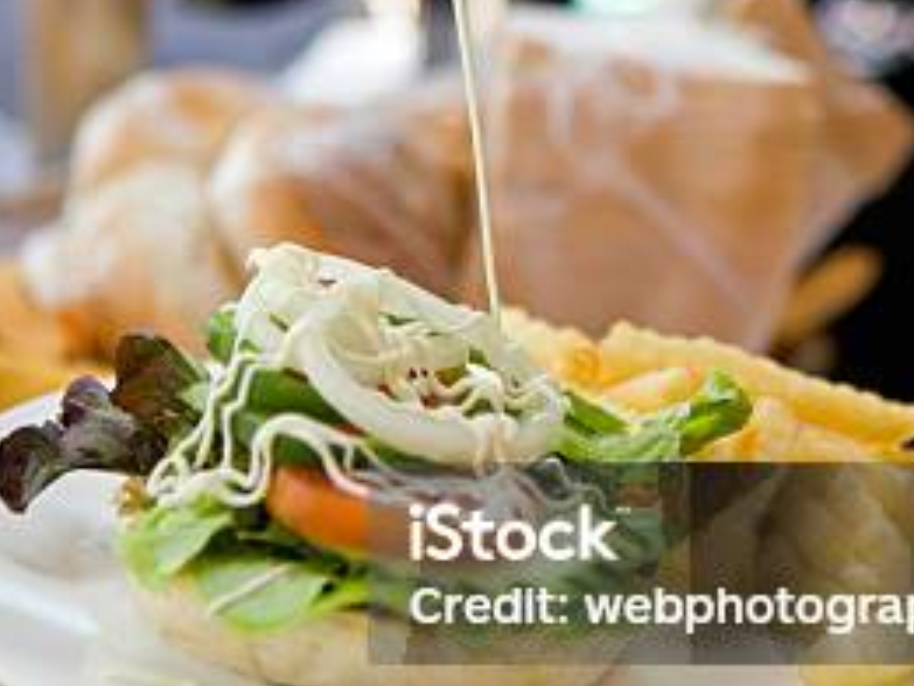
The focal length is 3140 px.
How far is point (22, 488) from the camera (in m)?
0.71
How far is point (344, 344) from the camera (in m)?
0.70
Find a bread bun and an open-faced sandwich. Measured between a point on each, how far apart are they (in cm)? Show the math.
Bread bun: pixel (351, 663), depth ≈ 65.0 cm
Open-faced sandwich: pixel (337, 470), depth ≈ 66.6 cm
Difference in the image plane ≈ 3.9 cm
Depth difference = 66.6 − 65.0 = 1.6 cm
Distance = √(difference in the image plane² + depth difference²) = √(3.9² + 1.6²) = 4.2 cm
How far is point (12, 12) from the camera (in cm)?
158.3
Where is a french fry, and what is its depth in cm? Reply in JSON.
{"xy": [768, 386], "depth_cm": 77.7}
